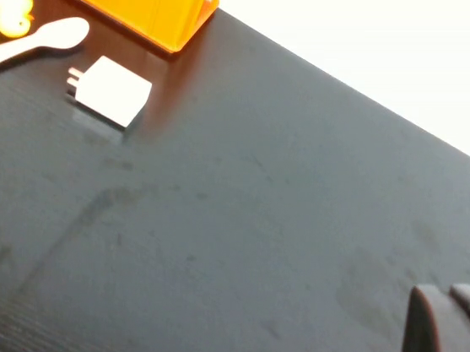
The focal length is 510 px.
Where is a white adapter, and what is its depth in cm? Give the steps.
Pixel: (112, 90)
Edges: (72, 67), (141, 108)
Apparent size = sqrt((141 - 72)^2 + (108 - 67)^2) = 80 px
True size: about 7.3 cm
Distance = focal length * true size / apparent size = 510 * 7.3 / 80 = 46.5 cm
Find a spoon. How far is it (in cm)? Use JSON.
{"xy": [60, 35], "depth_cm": 52.1}
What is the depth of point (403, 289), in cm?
51.6
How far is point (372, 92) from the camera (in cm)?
70.4
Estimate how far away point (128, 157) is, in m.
0.476
